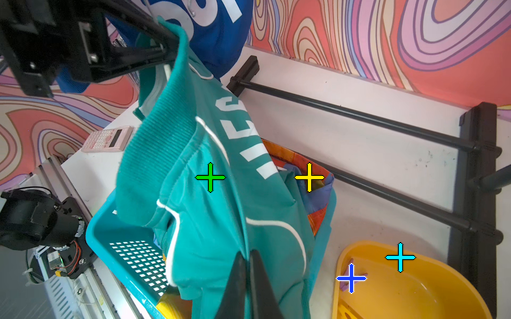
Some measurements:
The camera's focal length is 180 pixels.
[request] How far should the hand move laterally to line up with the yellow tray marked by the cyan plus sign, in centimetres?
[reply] Right 22.4 cm
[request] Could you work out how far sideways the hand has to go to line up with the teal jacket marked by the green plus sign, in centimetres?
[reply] Left 2.4 cm
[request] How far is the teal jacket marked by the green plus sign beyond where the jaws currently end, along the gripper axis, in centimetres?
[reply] 3.6 cm
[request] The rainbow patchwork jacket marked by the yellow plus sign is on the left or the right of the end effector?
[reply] Right
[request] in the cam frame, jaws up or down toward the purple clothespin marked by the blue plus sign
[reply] Down
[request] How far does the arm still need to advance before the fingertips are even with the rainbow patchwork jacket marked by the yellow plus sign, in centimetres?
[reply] 17.0 cm
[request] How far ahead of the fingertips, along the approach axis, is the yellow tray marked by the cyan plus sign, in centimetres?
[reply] 11.4 cm
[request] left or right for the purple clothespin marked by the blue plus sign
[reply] Right
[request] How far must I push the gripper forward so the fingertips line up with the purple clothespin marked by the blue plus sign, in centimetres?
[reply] 12.0 cm
